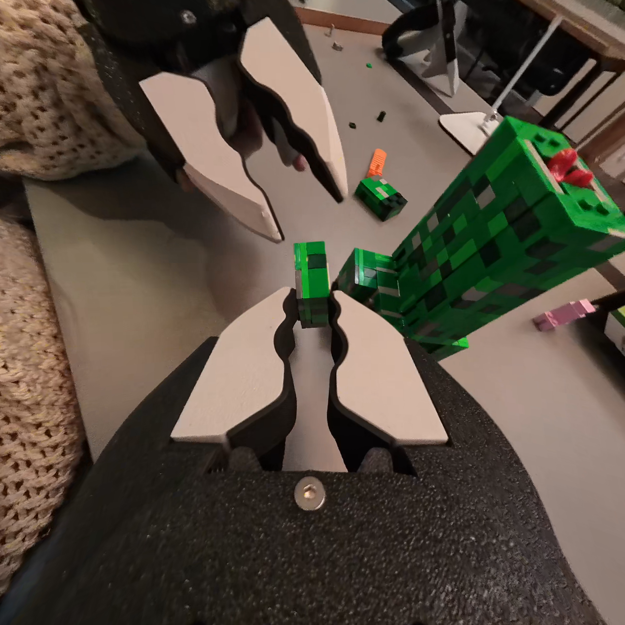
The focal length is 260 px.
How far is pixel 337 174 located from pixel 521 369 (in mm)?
244

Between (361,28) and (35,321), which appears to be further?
(361,28)

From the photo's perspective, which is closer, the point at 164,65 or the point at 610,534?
the point at 164,65

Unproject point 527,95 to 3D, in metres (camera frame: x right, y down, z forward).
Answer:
(1.848, -1.865, 2.254)

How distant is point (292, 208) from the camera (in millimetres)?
262

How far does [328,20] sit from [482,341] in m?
0.647

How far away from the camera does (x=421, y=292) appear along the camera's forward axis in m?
0.156

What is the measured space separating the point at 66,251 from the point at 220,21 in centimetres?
17.0

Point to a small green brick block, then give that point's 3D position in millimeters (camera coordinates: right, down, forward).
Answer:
(380, 198), at (72, -122, 279)

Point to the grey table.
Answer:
(507, 423)

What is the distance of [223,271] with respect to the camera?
20.9 cm

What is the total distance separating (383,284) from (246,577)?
165mm

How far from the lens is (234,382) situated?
7.6 cm

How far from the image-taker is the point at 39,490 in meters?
0.151

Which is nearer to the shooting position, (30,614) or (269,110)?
(30,614)

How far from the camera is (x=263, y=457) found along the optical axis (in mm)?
157

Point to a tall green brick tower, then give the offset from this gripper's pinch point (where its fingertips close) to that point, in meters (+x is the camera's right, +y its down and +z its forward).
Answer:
(490, 250), offset (0.076, -0.017, -0.031)

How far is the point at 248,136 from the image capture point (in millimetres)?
181

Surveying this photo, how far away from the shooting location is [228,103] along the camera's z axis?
0.514 feet

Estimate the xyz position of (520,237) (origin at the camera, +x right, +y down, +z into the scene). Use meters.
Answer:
(0.080, -0.029, 0.101)
